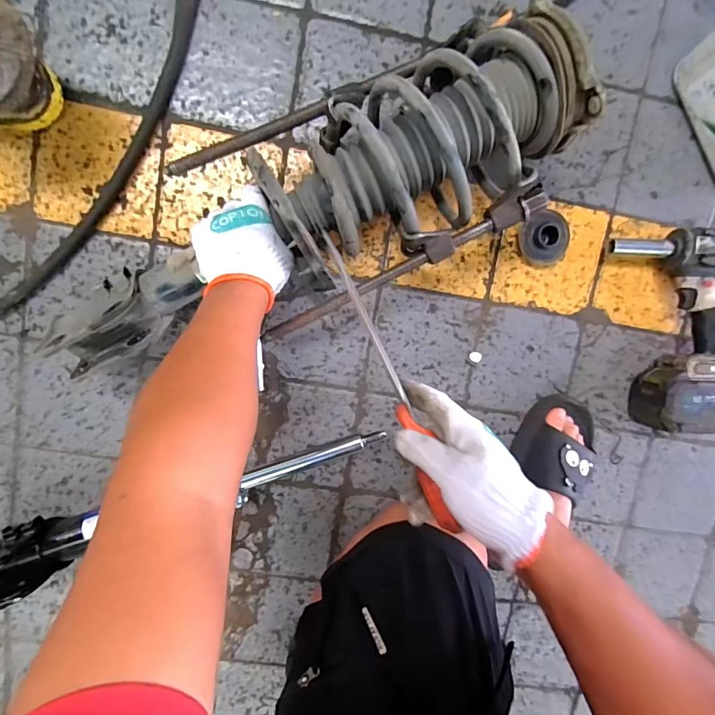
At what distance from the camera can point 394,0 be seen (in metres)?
0.57

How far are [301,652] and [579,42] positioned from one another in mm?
647

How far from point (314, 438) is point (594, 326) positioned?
0.44 m

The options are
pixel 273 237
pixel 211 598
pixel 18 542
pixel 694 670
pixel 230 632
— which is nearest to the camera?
pixel 211 598

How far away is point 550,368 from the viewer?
2.107 feet

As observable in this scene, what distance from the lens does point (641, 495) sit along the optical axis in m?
0.67

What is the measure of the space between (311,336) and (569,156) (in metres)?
0.44

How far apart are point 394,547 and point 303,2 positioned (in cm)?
65.5

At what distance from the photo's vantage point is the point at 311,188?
485 millimetres

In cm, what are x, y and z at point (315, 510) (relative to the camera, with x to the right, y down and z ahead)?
(-6.4, 23.5, 64.3)

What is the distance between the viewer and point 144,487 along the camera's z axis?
0.25 meters

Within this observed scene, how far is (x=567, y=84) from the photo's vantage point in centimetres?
45.3

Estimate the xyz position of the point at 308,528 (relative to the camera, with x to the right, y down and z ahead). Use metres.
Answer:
(-0.074, 0.264, 0.645)

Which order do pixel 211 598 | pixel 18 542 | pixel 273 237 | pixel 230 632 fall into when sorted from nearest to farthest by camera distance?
pixel 211 598, pixel 273 237, pixel 18 542, pixel 230 632

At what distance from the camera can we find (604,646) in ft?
0.89

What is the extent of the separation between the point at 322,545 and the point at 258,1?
743 mm

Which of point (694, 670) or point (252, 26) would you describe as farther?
point (252, 26)

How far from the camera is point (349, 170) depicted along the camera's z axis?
474mm

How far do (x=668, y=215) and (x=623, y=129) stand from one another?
0.14 meters

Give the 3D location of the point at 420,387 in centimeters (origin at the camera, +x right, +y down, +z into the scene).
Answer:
(5.7, 2.9, 39.2)

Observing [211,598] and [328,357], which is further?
[328,357]

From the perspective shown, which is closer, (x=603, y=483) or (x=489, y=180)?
(x=489, y=180)

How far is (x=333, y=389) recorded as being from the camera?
0.62 meters
